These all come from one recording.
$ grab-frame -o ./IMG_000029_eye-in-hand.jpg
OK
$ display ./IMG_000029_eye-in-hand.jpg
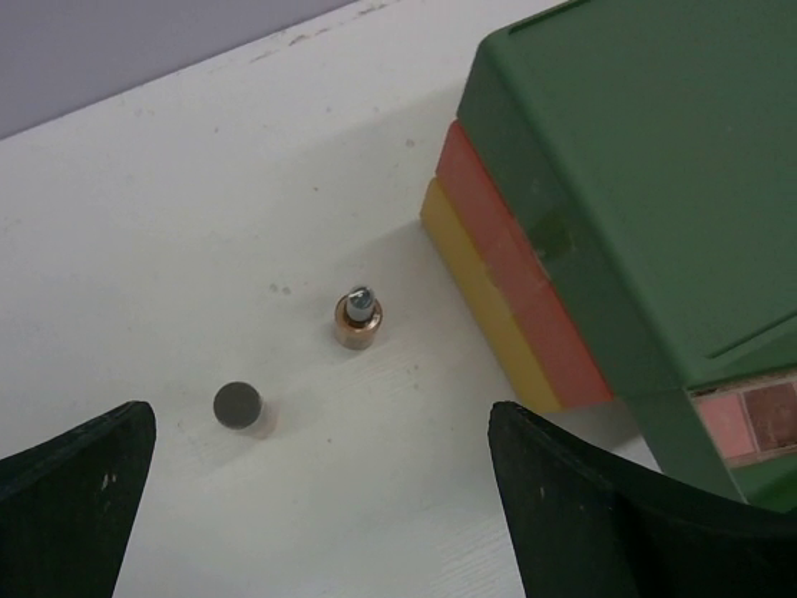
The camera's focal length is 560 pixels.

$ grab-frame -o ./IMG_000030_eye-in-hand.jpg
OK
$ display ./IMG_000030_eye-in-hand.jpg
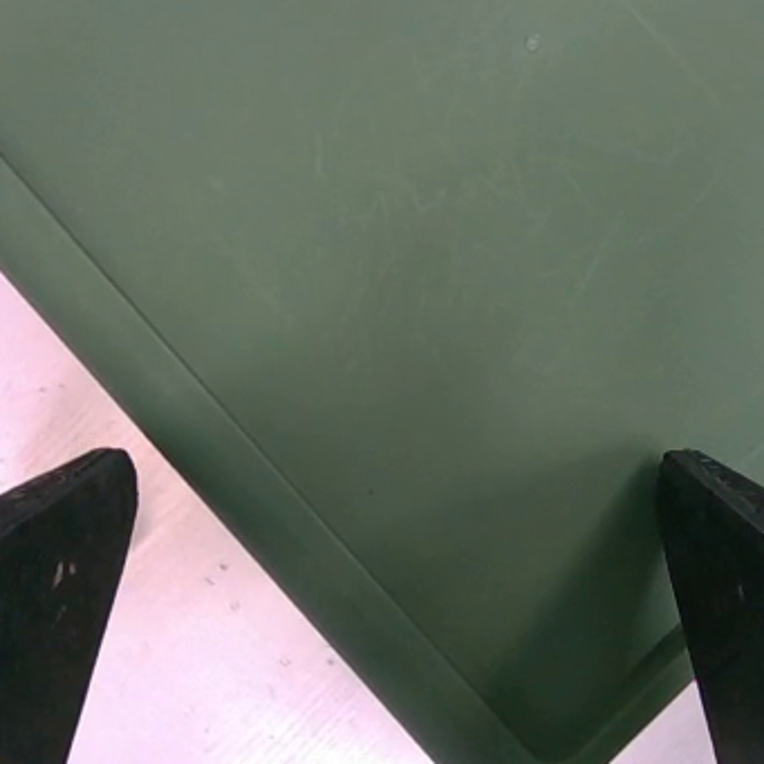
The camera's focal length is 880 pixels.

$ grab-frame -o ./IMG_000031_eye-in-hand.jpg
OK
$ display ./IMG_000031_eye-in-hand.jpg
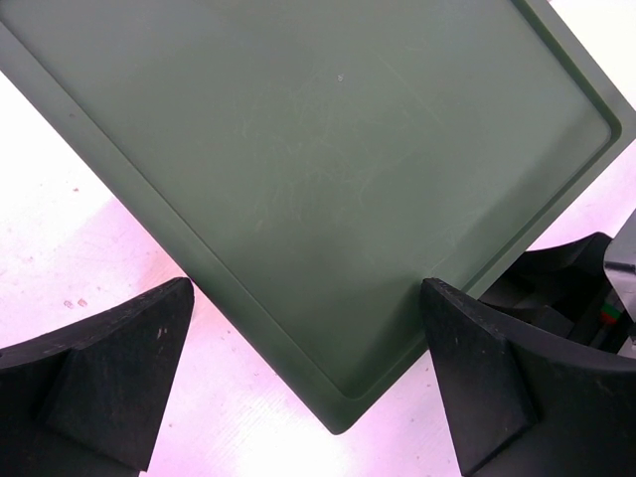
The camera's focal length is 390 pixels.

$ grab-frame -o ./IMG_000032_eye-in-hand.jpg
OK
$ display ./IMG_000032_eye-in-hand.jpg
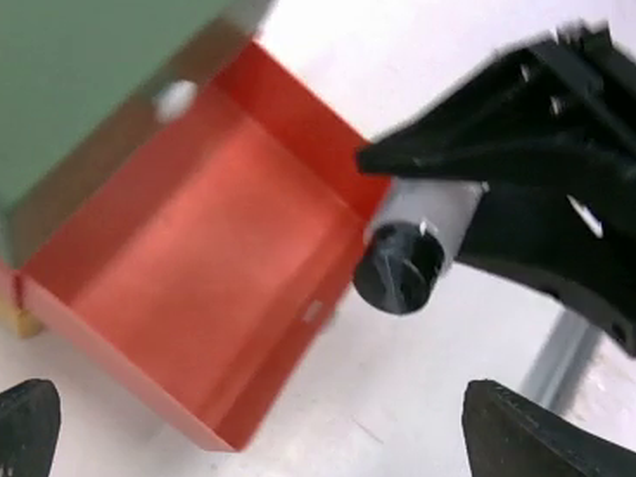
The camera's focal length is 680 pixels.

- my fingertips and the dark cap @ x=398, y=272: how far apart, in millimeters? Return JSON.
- {"value_mm": 109}
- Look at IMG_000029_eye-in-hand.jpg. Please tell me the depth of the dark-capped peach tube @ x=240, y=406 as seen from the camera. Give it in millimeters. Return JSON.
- {"value_mm": 347}
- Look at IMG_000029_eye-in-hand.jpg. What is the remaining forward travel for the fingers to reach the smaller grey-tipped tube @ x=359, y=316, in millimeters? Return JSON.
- {"value_mm": 186}
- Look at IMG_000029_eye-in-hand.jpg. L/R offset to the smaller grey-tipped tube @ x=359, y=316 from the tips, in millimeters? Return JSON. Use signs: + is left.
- {"left_mm": -18}
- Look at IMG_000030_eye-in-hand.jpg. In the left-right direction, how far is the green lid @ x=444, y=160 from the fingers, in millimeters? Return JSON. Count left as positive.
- {"left_mm": -9}
